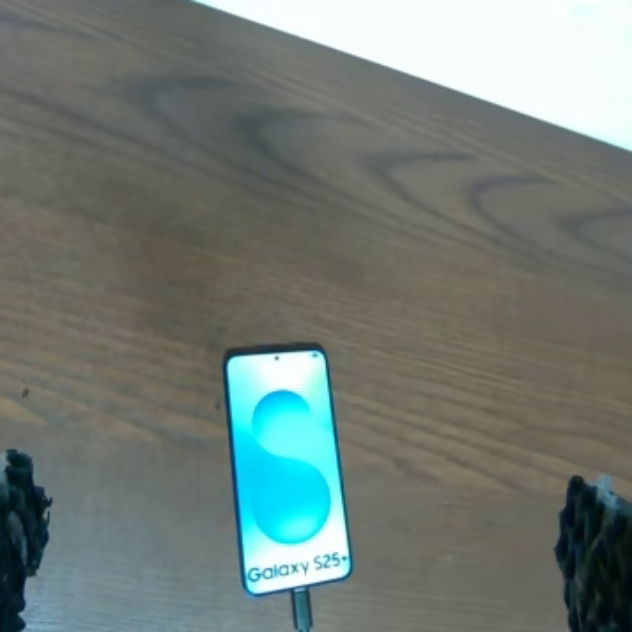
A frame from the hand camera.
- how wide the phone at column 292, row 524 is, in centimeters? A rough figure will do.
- 7 cm
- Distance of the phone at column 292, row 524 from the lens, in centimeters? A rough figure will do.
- 38 cm
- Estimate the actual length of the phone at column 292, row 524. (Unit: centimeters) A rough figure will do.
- 16 cm
